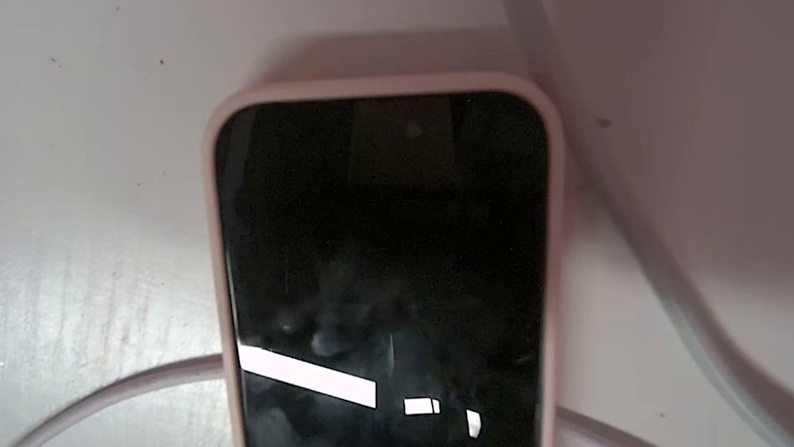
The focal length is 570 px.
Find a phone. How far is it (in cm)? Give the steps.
Position in the image: (382, 189)
Opposite edges: (228, 382), (553, 382)
Size in pixels = 553 − 228 = 325 px
Physical size ≈ 7.5 cm
Distance from the camera = focal length × physical size / size in pixels = 570 × 7.5 / 325 = 13.2 cm
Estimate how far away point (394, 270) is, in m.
0.12
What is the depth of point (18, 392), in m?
0.15
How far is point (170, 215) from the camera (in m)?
0.14
